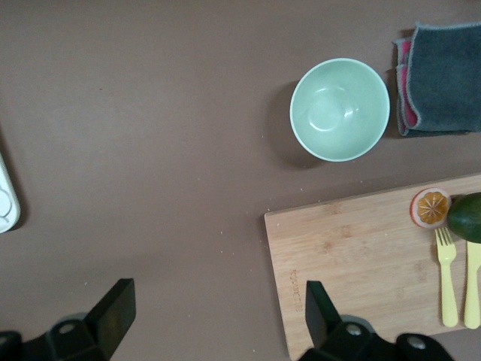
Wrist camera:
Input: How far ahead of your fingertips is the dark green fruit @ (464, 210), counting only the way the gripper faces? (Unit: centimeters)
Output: ~20.1 cm.
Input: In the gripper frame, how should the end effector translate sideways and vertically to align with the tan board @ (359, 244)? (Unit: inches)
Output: Right by 7.1 in / down by 2.3 in.
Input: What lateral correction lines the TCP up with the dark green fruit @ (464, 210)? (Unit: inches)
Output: Right by 11.6 in.
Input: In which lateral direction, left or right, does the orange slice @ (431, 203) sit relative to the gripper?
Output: Right.
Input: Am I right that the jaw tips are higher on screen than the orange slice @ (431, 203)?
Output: No.
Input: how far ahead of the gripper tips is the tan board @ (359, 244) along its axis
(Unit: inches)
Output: ~9.5 in.
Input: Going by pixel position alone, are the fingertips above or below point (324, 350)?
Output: Above.
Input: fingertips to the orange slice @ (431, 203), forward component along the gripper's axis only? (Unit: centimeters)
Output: ~23.6 cm.
